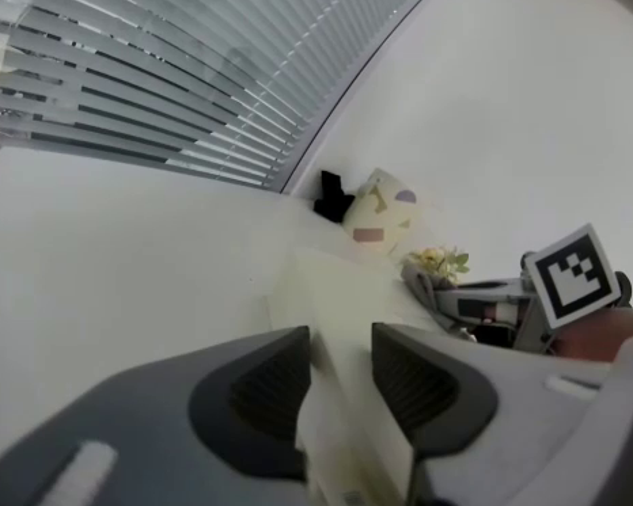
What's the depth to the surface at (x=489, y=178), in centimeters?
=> 46.5
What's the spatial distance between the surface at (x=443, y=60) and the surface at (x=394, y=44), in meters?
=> 0.333
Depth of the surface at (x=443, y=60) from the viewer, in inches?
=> 18.0
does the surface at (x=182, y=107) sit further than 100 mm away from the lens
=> yes
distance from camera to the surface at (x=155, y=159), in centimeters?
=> 26.8
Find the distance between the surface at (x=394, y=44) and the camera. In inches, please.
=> 13.1
